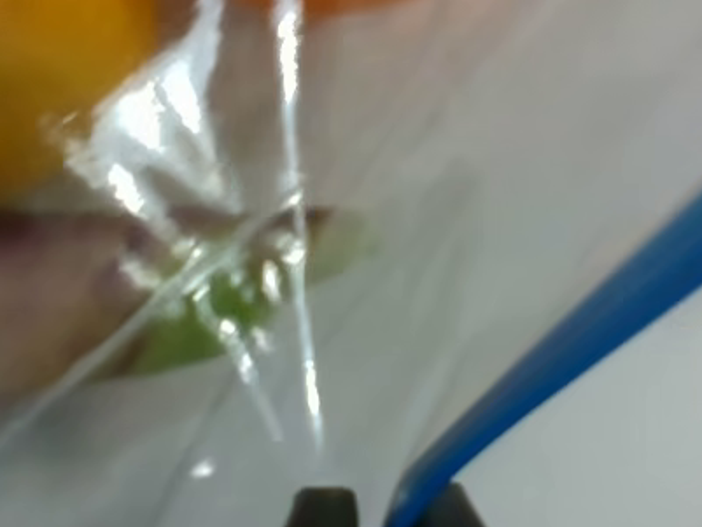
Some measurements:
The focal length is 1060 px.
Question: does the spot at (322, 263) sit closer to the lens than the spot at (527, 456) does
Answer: No.

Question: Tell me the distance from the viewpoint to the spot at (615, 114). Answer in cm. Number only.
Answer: 20.6

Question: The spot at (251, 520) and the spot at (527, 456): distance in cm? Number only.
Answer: 5.5

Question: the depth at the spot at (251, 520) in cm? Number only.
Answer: 20.1

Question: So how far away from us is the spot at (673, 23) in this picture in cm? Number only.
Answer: 20.4

